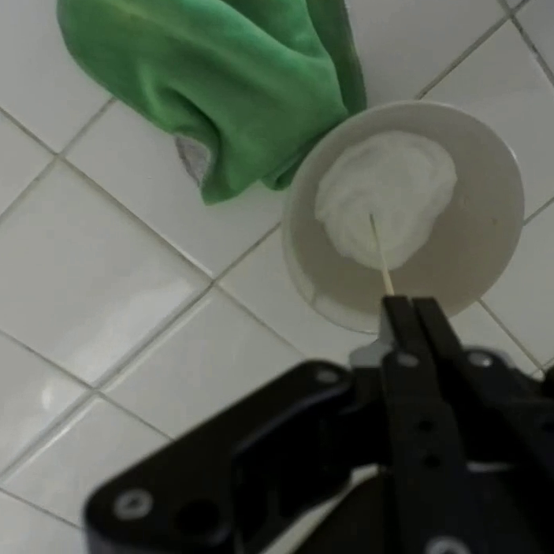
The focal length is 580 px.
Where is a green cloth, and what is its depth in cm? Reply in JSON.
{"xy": [228, 60], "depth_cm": 26.5}
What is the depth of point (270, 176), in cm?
30.6
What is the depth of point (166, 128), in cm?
29.6
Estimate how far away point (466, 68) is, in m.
0.32
